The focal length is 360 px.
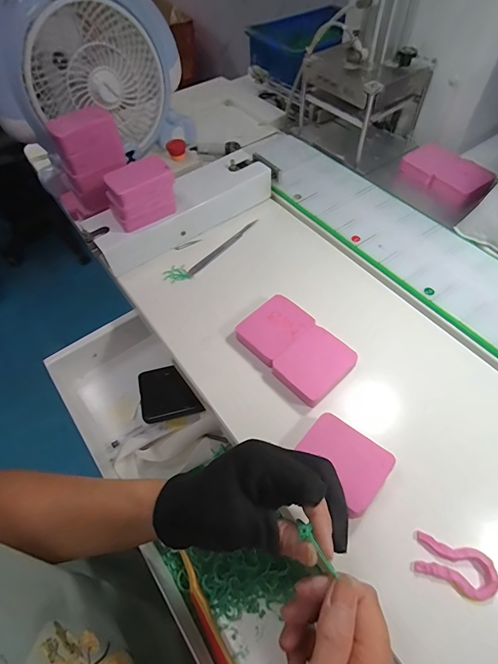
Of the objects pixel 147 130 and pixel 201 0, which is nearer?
pixel 147 130

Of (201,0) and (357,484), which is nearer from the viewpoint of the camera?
(357,484)

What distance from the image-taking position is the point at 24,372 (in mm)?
1513

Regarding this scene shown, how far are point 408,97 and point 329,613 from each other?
63.4 centimetres

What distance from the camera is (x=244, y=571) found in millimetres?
366

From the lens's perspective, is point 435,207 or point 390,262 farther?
point 435,207

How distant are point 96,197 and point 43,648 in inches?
17.37

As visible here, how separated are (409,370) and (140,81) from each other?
0.664 meters

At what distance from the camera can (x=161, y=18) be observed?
0.518 meters

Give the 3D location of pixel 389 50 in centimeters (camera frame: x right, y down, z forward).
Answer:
(19.6, -39.3, 51.0)

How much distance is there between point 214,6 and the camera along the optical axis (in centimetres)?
127.0

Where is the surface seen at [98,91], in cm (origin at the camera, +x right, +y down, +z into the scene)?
(-19.8, -31.5, 47.9)

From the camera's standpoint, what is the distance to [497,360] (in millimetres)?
377

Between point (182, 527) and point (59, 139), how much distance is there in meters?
0.426

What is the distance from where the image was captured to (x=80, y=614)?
0.263 metres

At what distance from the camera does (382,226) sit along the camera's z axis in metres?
0.485

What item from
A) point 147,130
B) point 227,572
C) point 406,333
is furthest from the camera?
point 406,333

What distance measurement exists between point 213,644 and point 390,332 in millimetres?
544

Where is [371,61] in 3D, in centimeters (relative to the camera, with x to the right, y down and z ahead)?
(17.4, -38.4, 51.9)

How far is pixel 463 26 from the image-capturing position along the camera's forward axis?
0.506 m

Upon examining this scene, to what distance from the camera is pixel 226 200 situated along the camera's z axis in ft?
1.624

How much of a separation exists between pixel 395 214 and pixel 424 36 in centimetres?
29.3

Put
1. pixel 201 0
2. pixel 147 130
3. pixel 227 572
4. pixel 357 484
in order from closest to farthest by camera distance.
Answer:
pixel 357 484
pixel 227 572
pixel 147 130
pixel 201 0
